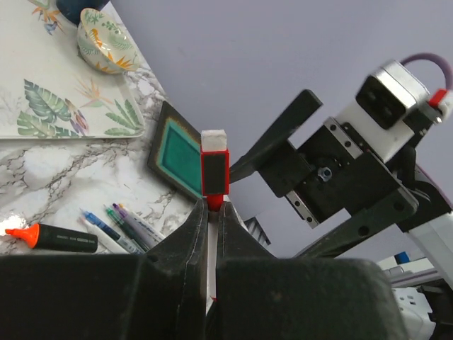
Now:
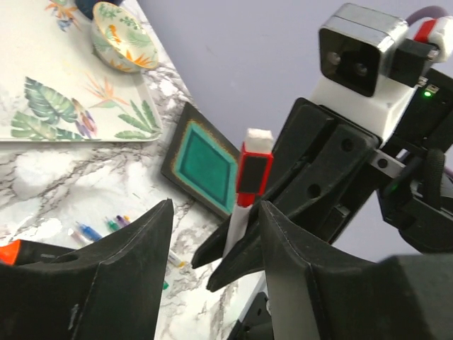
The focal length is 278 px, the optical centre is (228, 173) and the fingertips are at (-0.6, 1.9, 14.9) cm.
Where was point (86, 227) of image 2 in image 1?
[89, 213]
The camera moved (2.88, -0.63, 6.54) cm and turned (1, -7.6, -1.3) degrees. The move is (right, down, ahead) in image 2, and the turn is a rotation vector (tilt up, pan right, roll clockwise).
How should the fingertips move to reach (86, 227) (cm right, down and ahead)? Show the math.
Match in image 1: (89, 213)
Lens distortion: small
Without the rotation = (89, 213) rotated by (-1, 7.6, 1.3) degrees = (131, 213)
Disparity in x = 131 - 86 = 45 px
Pixels from centre = 131 - 228 = -97 px
Depth = (focal length · move right - pixels from centre · move ahead) / disparity = (278 · 2.88 - (-97) · 6.54) / 45 = (800.64 - (-634.38)) / 45 = 1435.02 / 45 = 31.9 cm
Right of the camera ≈ -16.4 cm
Down from the camera ≈ 6.2 cm
From the fingertips = (right, down, depth) - fingertips = (-16.4, 6.2, 31.9) - (-0.6, 1.9, 14.9) = (-15.8, 4.3, 17.0) cm
If I closed now, would that point be between the fingertips? no
